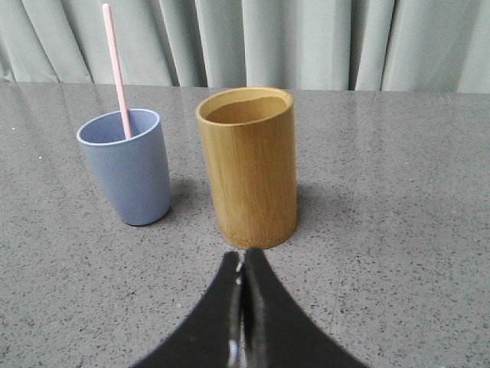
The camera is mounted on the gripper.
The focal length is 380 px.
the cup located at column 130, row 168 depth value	34.9 centimetres
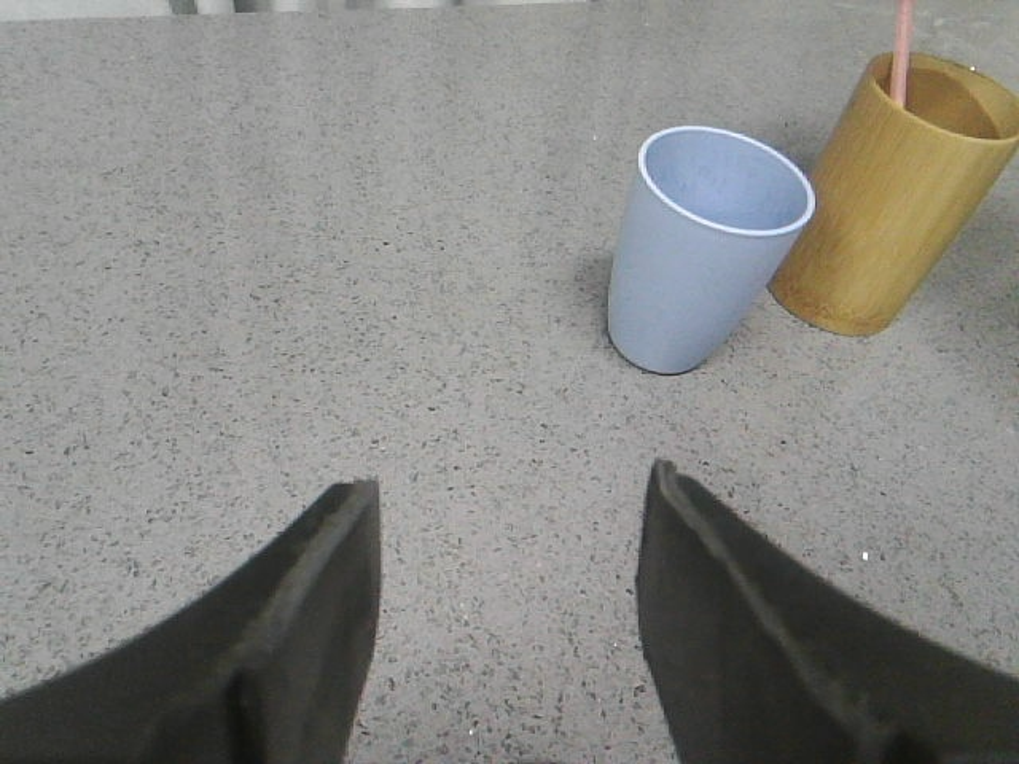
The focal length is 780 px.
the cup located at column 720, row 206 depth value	38.9 centimetres
